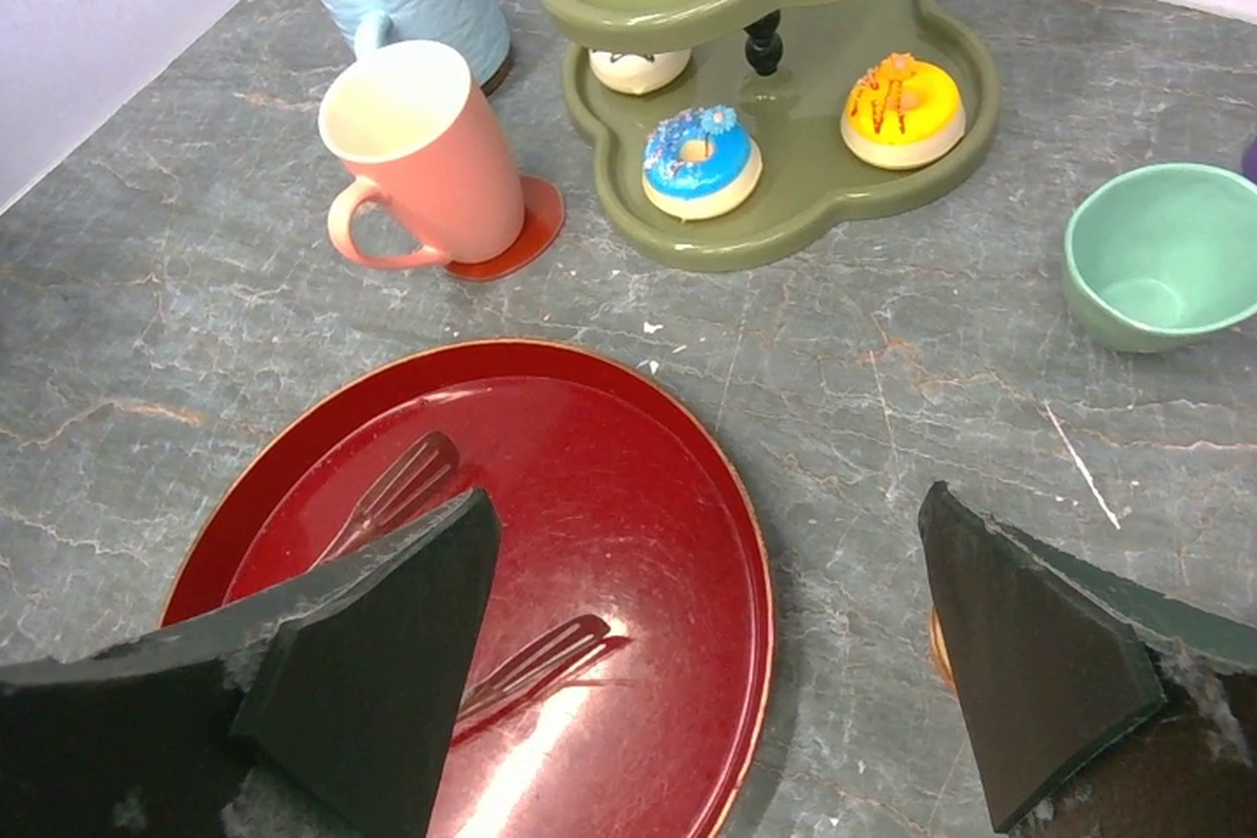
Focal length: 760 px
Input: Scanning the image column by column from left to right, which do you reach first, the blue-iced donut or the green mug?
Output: the blue-iced donut
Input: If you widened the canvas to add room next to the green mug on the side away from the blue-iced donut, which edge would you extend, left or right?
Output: right
